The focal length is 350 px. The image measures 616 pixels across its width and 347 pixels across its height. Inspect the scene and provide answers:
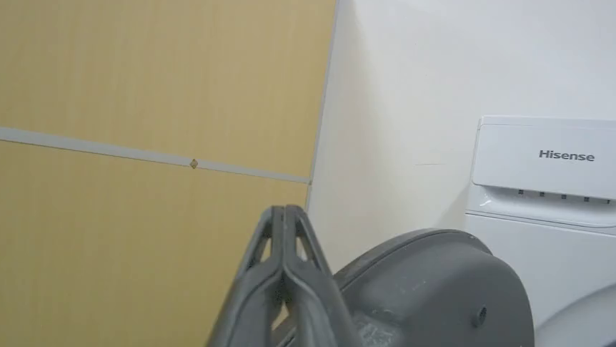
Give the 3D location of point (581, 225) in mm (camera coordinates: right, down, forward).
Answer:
(310, 59, 400)

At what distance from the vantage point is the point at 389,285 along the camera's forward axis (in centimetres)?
16.5

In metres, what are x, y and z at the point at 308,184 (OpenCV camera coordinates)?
(-0.001, 0.040, 1.161)

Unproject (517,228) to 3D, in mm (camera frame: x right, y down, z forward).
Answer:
(253, 67, 427)

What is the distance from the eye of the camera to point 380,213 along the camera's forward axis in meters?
1.054

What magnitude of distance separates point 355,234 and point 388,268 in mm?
931

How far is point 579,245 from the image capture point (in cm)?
39.8

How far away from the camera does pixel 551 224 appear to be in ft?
1.359

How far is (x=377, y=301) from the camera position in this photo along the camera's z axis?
157mm

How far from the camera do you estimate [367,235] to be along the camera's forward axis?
1069 millimetres

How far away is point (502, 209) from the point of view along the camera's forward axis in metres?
0.439

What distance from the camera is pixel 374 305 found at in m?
0.156

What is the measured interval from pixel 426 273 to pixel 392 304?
33 mm

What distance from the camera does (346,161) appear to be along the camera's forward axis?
1109 millimetres
